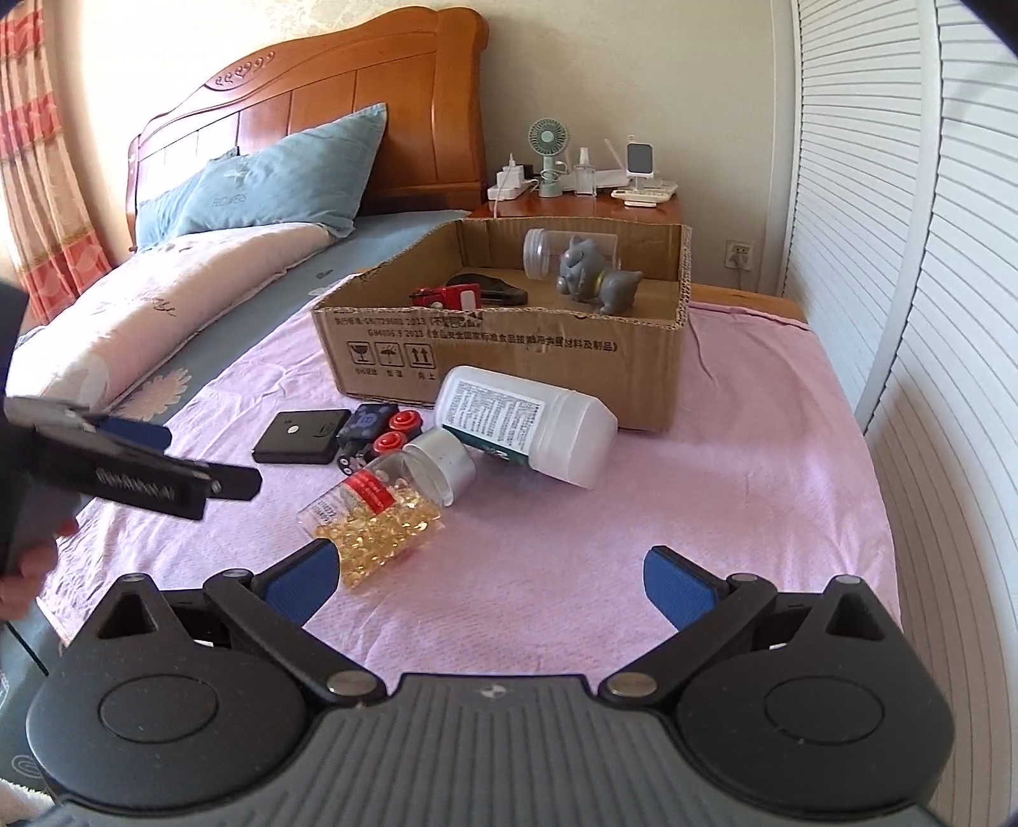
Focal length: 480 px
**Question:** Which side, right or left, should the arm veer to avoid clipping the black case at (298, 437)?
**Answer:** Right

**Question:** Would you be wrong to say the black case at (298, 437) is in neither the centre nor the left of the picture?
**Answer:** Yes

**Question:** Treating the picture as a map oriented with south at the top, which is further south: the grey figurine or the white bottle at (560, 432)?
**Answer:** The grey figurine

